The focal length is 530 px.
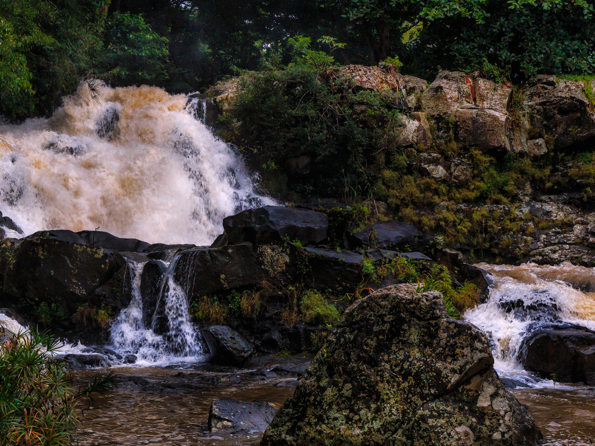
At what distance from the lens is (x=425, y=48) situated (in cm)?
1987

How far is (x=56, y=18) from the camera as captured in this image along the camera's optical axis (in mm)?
13751

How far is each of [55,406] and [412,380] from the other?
2826 millimetres

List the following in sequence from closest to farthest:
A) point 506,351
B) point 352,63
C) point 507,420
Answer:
point 507,420 → point 506,351 → point 352,63

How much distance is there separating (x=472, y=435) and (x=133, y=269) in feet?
29.2

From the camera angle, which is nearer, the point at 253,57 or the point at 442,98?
the point at 442,98

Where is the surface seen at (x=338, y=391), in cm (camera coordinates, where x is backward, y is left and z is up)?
(-467, -36, -150)

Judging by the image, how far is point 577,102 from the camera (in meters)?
16.4

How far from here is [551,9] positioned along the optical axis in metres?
17.4

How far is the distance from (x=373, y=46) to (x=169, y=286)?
13788 millimetres

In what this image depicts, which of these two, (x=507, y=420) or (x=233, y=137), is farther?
(x=233, y=137)

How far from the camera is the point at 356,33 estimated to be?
2408 cm

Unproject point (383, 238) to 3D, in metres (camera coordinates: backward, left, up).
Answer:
(-13.31, -2.18, -0.39)

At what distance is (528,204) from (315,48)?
14.2m

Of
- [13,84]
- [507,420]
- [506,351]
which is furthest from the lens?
[13,84]

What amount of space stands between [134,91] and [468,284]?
46.5 ft

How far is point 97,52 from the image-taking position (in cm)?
1891

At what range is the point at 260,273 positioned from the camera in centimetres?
1124

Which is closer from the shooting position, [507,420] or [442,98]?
[507,420]

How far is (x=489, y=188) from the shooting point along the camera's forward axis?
16.4m

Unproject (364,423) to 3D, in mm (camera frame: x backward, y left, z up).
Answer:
(-4462, -565, -1706)

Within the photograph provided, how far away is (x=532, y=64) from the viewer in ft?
58.4

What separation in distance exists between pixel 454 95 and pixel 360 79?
121 inches
